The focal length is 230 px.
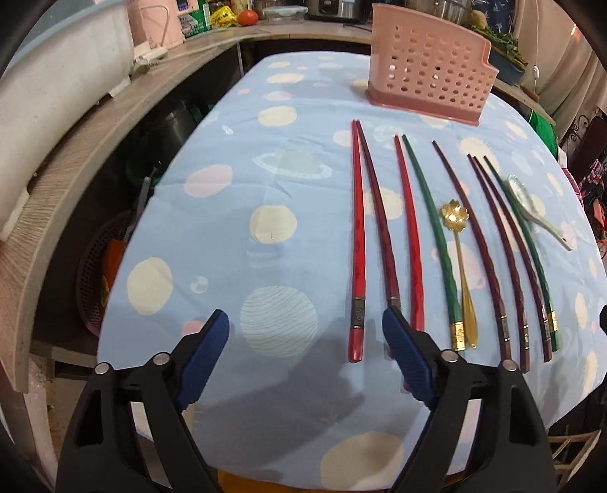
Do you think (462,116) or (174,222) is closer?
(174,222)

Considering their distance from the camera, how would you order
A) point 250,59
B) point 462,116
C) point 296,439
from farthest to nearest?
1. point 250,59
2. point 462,116
3. point 296,439

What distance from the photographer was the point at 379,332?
0.436 ft

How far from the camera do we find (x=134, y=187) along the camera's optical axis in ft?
1.418

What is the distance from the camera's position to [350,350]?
0.127 meters

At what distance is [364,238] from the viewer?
0.161m

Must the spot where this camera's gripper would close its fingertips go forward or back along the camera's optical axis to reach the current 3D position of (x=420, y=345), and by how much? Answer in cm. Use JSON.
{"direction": "back", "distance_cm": 5.4}

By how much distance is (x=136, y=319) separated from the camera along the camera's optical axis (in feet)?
0.448

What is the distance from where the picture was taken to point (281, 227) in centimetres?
17.0

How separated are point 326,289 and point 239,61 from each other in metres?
0.664

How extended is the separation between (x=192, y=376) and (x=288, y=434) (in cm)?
8.0

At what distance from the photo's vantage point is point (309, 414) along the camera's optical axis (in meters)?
0.110

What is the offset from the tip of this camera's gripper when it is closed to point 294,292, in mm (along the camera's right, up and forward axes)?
(-6, 5, 16)

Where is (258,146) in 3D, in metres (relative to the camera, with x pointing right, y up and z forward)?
(-0.046, 0.101, 0.217)

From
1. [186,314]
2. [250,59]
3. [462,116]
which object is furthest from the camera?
[250,59]

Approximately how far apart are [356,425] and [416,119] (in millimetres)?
322

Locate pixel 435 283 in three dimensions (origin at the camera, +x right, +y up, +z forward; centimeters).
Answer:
(9.3, -2.7, 14.6)

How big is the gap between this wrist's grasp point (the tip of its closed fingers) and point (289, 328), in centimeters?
1.9

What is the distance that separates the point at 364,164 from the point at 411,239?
0.085 metres

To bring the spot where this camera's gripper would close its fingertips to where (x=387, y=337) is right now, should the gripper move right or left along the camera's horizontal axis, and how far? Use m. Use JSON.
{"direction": "right", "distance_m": 0.042}

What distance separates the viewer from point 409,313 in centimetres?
13.7

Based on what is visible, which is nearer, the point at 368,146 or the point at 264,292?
the point at 264,292

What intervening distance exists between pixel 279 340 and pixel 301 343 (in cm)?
1.3

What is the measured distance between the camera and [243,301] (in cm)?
14.4

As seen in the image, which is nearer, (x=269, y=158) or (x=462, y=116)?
(x=269, y=158)

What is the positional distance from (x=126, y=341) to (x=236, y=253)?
0.377 ft

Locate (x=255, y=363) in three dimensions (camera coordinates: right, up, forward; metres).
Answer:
(-0.029, -0.071, 0.125)
